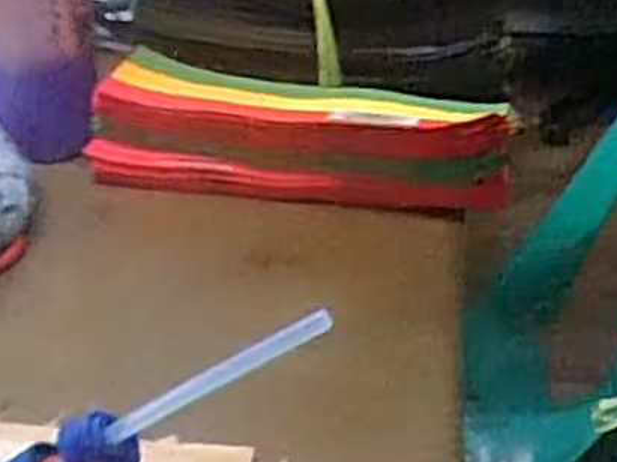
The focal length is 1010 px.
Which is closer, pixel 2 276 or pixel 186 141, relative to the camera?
pixel 2 276

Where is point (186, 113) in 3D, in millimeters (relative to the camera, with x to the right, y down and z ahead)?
(-93, -90, 767)

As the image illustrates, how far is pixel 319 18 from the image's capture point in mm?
807

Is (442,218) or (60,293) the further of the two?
(442,218)

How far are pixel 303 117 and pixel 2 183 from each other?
0.221 metres

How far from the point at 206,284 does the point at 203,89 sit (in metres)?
0.172

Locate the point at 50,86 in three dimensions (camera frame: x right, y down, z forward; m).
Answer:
(-0.208, -0.117, 0.800)

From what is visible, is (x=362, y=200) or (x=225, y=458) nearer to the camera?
(x=225, y=458)

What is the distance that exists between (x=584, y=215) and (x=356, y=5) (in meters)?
0.328

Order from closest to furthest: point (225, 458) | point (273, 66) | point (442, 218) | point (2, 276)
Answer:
point (225, 458) < point (2, 276) < point (442, 218) < point (273, 66)

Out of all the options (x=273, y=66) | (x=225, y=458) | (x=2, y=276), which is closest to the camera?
(x=225, y=458)

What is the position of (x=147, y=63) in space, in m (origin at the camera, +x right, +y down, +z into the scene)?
(-0.130, -0.135, 0.809)

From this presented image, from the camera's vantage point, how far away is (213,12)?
852 mm

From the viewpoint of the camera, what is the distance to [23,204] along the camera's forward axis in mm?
697

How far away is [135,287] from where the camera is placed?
68.9 cm

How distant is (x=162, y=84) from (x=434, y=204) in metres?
0.229

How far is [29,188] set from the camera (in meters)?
0.718

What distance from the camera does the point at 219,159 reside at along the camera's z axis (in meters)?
0.753

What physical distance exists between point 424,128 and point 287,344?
368 millimetres

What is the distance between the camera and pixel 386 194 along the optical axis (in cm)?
72.8

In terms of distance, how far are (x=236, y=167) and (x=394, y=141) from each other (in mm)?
121

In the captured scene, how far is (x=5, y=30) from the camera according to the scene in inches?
30.38

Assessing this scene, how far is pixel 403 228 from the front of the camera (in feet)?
2.460
